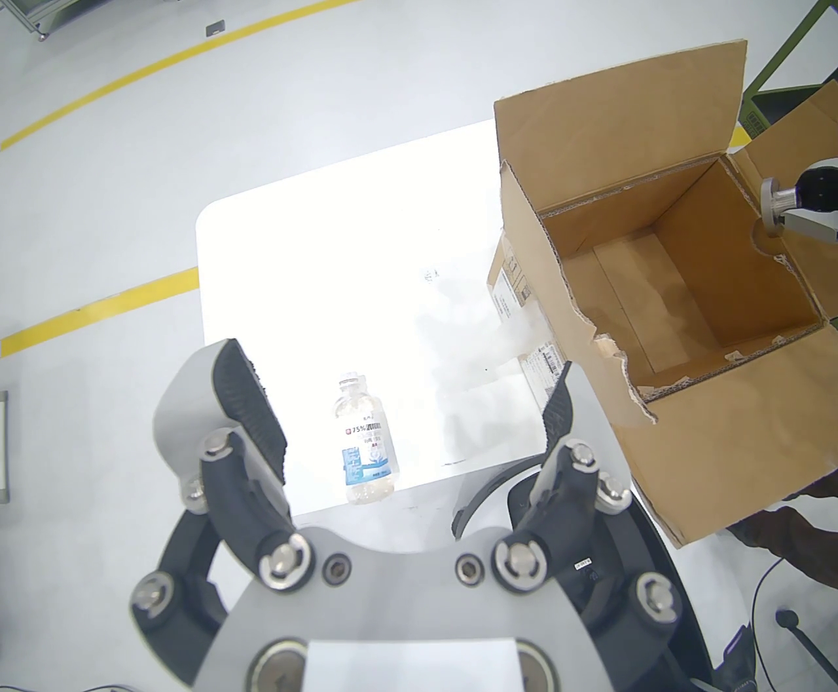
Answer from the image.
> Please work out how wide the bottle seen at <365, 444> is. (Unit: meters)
0.076 m.
